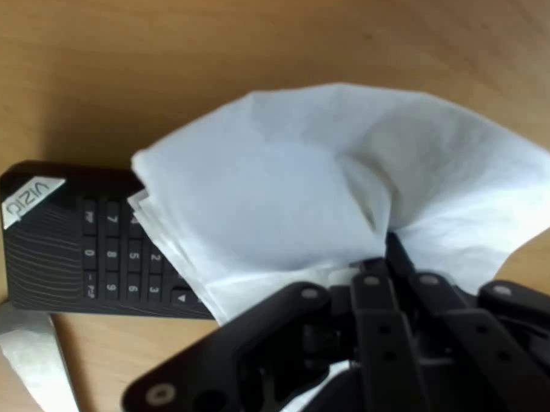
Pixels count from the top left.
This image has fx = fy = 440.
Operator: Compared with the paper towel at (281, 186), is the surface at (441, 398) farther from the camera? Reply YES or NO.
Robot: NO
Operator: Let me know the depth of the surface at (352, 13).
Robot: 6.4 inches
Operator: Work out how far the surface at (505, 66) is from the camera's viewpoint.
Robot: 6.9 inches
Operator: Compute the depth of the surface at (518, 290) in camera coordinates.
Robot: 4.6 inches
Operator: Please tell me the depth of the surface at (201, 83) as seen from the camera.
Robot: 6.6 inches
